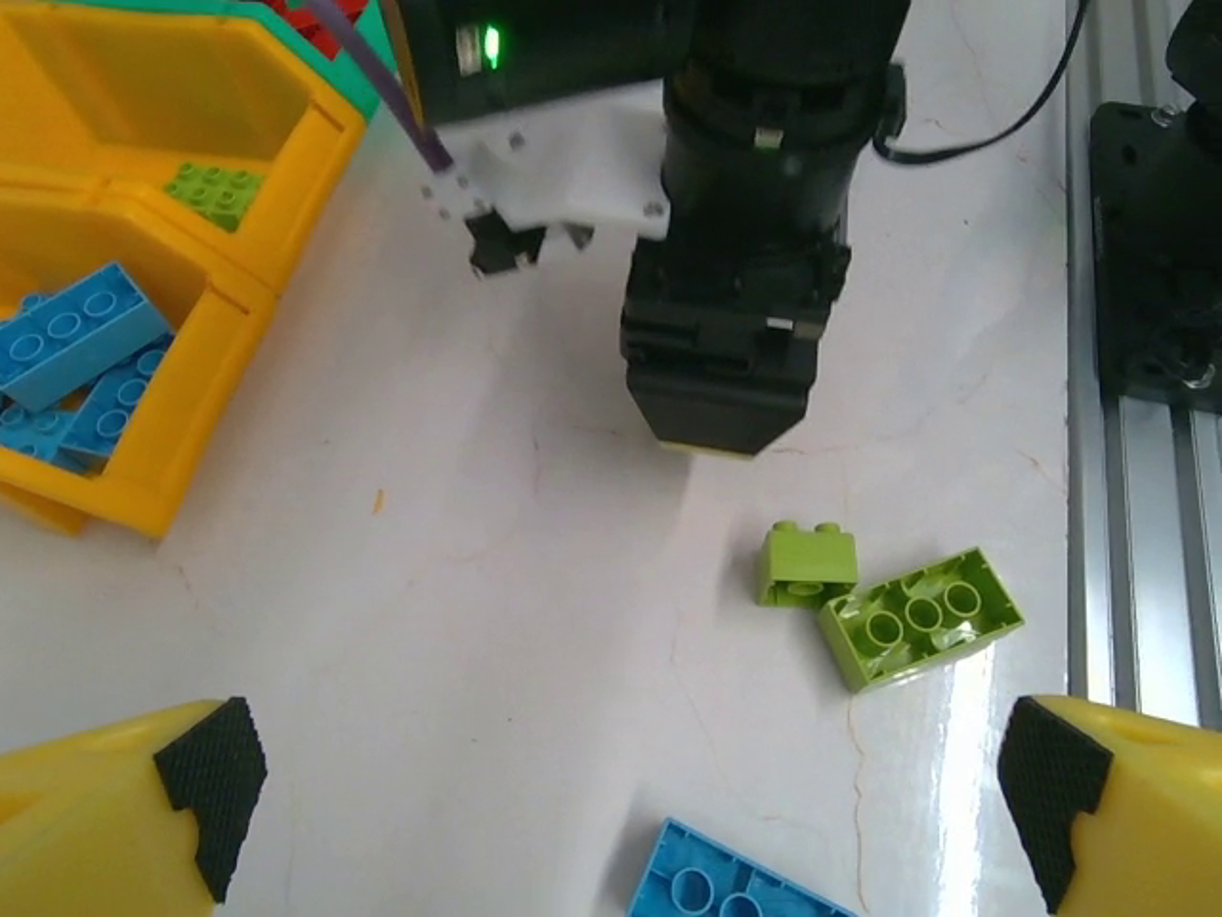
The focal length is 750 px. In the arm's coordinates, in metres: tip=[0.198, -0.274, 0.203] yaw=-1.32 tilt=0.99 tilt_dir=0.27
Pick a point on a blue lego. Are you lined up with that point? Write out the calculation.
Blue lego: at (694, 877)
Spot straight below the gripper: (640, 841)
Error right in the picture ≈ 0.017 m
Error up in the picture ≈ -0.011 m
Picture right, in the arm's axes = (cos(yaw), sin(yaw)) = (cos(-1.32), sin(-1.32)) = (0.248, -0.969)
Picture up, in the arm's axes = (-sin(yaw), cos(yaw)) = (0.969, 0.248)
Move = error right × picture right + error up × picture up = 0.017 × (0.248, -0.969) + (-0.011) × (0.969, 0.248) = (-0.006, -0.019) m
Goal = tip + move = (0.198, -0.274) + (-0.006, -0.019) = (0.192, -0.293) m
Length of the move = √((-0.006)² + (-0.019)²) = 0.01992 m
Lined up (within 0.02 m)? 0.01992 < 0.02, so yes
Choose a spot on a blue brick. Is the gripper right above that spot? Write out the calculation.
Blue brick: at (90, 325)
Spot straight below the gripper: (640, 841)
Error right in the picture ≈ -0.227 m
Error up in the picture ≈ 0.191 m
Picture right, in the arm's axes = (cos(yaw), sin(yaw)) = (cos(-1.32), sin(-1.32)) = (0.248, -0.969)
Picture up, in the arm's axes = (-sin(yaw), cos(yaw)) = (0.969, 0.248)
Move = error right × picture right + error up × picture up = -0.227 × (0.248, -0.969) + 0.191 × (0.969, 0.248) = (0.129, 0.267) m
Goal = tip + move = (0.198, -0.274) + (0.129, 0.267) = (0.327, -0.007) m
Length of the move = √(0.129² + 0.267²) = 0.297 m
Lined up (within 0.02 m)? 0.297 ≥ 0.02, so no
